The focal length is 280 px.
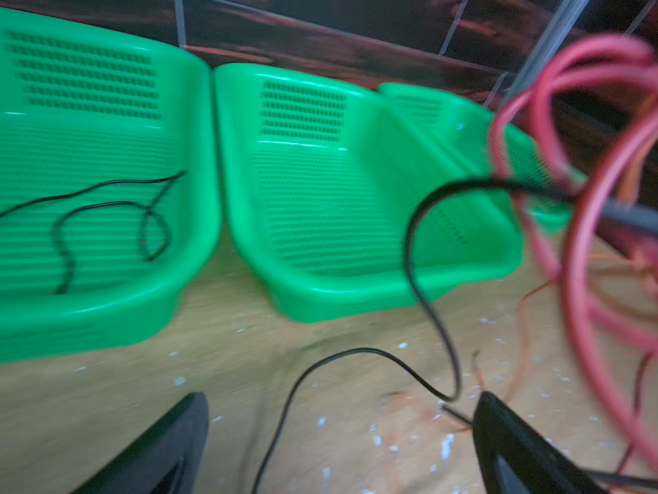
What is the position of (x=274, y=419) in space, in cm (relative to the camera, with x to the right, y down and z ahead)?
(-3.9, 11.7, 20.1)

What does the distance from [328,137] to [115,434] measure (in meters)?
0.43

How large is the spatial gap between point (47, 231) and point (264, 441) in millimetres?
251

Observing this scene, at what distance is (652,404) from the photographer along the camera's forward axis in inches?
11.57

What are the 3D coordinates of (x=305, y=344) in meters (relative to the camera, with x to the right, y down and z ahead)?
(-0.020, 0.081, 0.245)

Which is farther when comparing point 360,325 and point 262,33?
point 262,33

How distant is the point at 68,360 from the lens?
0.640 feet

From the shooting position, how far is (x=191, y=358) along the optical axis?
0.706ft

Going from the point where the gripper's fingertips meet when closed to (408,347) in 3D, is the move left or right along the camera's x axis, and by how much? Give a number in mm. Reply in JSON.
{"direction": "right", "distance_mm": 76}

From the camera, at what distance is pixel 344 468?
0.627 feet

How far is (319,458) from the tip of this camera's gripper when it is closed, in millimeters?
131

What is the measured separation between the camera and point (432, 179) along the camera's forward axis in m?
0.35

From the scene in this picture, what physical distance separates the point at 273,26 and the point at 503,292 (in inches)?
18.56

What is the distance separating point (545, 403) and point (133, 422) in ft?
1.15

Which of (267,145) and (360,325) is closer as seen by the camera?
(360,325)

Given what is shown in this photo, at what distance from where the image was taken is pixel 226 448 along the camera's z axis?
18.3 cm

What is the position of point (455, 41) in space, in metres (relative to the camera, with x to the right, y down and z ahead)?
(0.246, -0.371, 0.534)

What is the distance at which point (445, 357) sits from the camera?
270 millimetres

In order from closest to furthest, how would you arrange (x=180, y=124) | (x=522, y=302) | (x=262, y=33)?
1. (x=522, y=302)
2. (x=180, y=124)
3. (x=262, y=33)

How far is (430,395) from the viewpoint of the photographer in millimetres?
240

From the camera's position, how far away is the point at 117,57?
1.134 feet

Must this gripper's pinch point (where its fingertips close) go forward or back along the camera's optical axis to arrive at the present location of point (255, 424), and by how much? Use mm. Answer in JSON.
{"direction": "forward", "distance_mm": 103}

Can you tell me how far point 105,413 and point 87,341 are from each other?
1.74 inches

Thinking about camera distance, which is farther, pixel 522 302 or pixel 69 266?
pixel 522 302

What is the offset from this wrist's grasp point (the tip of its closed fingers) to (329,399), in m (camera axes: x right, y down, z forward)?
(-0.001, 0.061, 0.126)

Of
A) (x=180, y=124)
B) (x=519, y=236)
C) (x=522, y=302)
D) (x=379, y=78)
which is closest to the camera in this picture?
(x=519, y=236)

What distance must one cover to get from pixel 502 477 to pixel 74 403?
240mm
